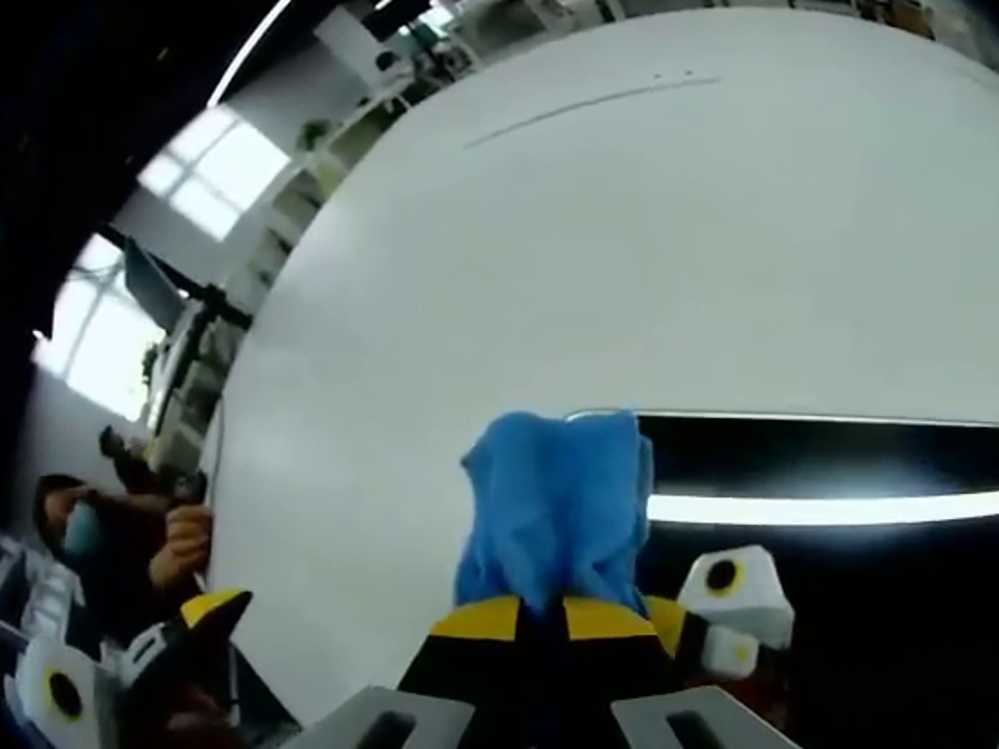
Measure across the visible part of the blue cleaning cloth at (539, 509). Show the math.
Real size ~ 5.5 cm
Edges: (475, 506), (645, 515)
Size in pixels = sqrt((645 - 475)**2 + (515 - 506)**2) = 170 px
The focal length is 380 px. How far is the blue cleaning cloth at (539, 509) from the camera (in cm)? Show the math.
Distance = focal length * real size / size in pixels = 380 * 5.5 / 170 = 12.3 cm
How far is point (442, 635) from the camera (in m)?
0.08
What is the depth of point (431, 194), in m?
0.35
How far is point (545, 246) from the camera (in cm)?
21.8
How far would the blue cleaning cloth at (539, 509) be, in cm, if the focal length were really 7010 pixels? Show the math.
Distance = focal length * real size / size in pixels = 7010 * 5.5 / 170 = 226.8 cm
